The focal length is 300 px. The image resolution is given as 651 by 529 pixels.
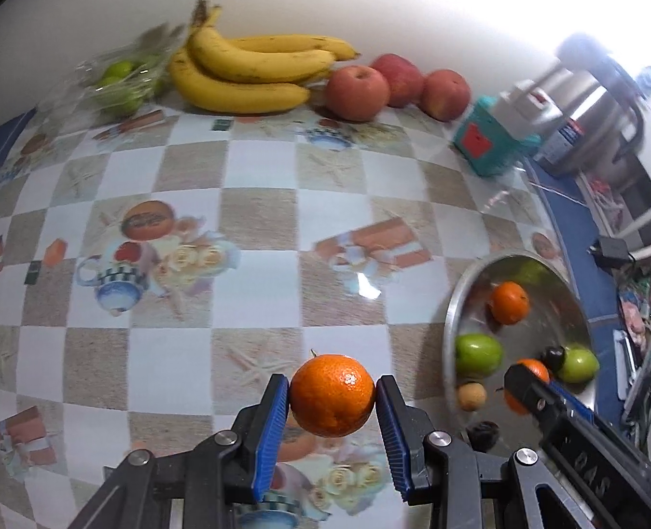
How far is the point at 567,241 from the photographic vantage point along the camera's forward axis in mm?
338

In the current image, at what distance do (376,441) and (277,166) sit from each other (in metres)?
0.248

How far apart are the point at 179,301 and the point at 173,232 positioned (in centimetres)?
6.0

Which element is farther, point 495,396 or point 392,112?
point 392,112

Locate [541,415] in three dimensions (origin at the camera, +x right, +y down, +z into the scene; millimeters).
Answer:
(105, 68, 100)

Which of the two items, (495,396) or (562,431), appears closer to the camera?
(562,431)

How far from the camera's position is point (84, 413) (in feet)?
0.476

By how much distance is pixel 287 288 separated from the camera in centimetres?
22.1

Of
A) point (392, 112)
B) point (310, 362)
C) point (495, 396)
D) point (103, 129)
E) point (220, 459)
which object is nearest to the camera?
point (220, 459)

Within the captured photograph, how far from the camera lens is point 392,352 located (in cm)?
21.5

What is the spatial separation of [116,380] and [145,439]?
49 mm

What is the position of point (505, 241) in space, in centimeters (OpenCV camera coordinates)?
(20.2, -3.2, 29.2)

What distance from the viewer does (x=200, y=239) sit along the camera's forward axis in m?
0.223

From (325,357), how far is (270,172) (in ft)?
0.654

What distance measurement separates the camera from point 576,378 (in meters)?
0.213

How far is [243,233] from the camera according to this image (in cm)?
23.3

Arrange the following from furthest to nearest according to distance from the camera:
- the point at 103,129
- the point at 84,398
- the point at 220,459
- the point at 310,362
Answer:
the point at 103,129 > the point at 84,398 > the point at 310,362 > the point at 220,459

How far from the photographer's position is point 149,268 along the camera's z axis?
20.5 centimetres

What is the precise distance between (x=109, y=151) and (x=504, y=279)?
43.2 cm

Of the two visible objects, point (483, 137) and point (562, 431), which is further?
point (483, 137)

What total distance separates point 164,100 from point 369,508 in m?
0.473

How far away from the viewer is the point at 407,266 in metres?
0.249

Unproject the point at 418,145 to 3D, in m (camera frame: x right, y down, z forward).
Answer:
(0.110, -0.147, 0.327)
